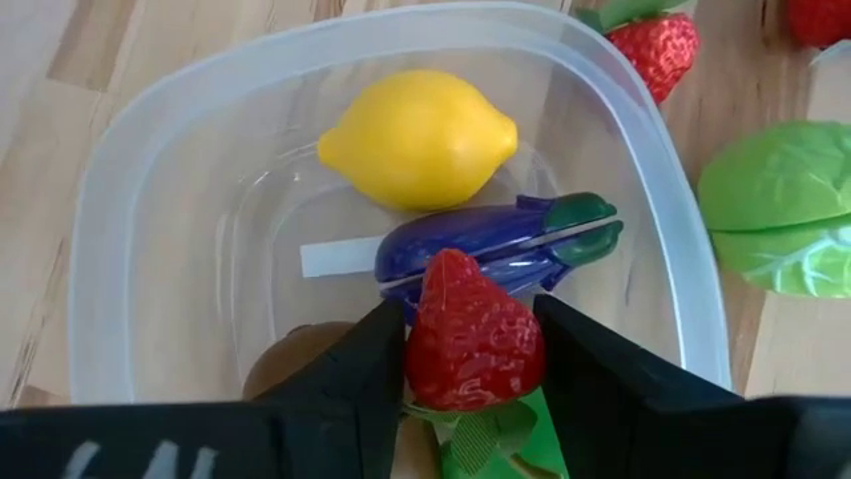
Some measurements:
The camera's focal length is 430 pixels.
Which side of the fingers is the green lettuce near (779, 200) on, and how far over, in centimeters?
right by 8.1 centimeters
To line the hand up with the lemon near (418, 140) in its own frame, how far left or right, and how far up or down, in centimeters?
left by 1.5 centimeters; up by 4.0 centimeters
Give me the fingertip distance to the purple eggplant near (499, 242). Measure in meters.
approx. 0.022 meters
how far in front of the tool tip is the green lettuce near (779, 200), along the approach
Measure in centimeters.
approx. 1.4 centimeters
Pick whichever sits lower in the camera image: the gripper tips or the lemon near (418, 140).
the gripper tips
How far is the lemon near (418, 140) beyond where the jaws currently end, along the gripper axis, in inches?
approx. 1.1 inches
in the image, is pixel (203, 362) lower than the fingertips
yes
